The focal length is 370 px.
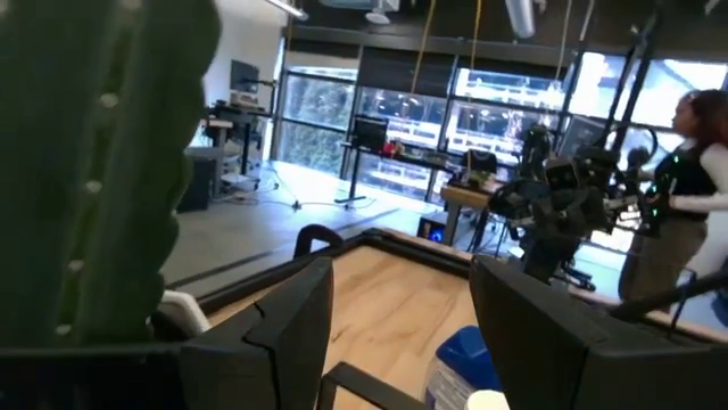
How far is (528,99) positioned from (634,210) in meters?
3.987

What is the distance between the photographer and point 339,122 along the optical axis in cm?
491.2

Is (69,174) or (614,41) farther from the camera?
(614,41)

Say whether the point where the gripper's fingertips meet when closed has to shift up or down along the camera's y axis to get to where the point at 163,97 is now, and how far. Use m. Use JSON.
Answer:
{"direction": "up", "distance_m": 0.063}

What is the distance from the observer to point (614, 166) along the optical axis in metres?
0.587

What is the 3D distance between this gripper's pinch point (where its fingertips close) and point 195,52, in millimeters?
120

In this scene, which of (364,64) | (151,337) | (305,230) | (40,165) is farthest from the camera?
(364,64)

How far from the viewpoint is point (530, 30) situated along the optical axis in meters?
3.925

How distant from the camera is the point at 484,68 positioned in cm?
420.9

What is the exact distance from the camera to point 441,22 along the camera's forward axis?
435.5 centimetres

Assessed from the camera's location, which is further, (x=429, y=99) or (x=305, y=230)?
(x=429, y=99)

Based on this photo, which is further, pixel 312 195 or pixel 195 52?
pixel 312 195

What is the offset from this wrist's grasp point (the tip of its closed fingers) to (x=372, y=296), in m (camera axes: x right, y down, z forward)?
(-0.003, 0.120, 0.474)

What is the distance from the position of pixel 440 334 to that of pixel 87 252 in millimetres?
447

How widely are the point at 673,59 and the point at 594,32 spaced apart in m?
0.799

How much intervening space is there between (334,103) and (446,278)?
14.787 ft

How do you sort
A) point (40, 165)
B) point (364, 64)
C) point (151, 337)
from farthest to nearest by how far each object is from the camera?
point (364, 64) > point (151, 337) > point (40, 165)

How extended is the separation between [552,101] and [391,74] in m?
1.881

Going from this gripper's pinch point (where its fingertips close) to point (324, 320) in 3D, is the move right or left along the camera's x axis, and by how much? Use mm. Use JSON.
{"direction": "left", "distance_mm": 21}

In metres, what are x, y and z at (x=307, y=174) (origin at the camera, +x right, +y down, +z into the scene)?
(-0.827, -0.463, 5.084)

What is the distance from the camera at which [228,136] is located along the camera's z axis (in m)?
4.499

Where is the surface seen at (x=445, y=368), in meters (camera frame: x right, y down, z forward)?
(0.053, 0.110, 0.252)

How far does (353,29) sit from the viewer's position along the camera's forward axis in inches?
187.41

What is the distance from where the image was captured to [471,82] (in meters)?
4.266

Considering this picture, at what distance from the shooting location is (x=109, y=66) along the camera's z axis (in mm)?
131

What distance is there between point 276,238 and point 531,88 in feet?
10.385

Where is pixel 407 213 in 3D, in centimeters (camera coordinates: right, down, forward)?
(46.5, 5.9, 429.4)
